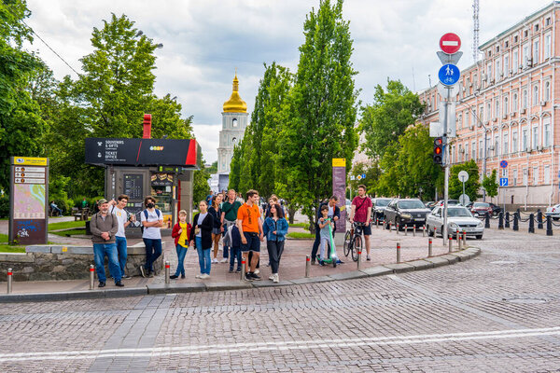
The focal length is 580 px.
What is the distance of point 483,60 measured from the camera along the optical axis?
6875 centimetres

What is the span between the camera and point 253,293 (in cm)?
1083

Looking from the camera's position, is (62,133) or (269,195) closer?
(62,133)

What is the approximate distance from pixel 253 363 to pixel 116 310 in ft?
13.2

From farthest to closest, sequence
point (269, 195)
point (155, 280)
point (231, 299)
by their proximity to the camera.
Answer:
point (269, 195), point (155, 280), point (231, 299)

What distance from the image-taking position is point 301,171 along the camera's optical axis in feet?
77.6

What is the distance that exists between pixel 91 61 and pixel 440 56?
1745 cm

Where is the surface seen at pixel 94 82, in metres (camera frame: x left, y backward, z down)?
(8.87, -27.64, -4.98)

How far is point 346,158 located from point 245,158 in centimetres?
3325

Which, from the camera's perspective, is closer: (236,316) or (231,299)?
(236,316)

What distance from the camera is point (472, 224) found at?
931 inches

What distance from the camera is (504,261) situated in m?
15.3

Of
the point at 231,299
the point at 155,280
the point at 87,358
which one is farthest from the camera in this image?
the point at 155,280

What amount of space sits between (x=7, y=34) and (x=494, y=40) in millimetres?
59629

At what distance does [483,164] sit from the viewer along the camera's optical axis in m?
65.5

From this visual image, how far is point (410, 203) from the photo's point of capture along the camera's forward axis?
104ft

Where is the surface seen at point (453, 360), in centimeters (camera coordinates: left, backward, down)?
(-177, -591, 178)

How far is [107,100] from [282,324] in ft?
72.4

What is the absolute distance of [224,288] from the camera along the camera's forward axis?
36.9ft

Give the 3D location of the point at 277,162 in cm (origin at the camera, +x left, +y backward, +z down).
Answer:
(10, -2417, -100)

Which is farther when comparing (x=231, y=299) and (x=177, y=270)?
(x=177, y=270)

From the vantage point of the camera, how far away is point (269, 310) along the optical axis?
894cm

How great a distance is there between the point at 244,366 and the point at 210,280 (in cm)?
637
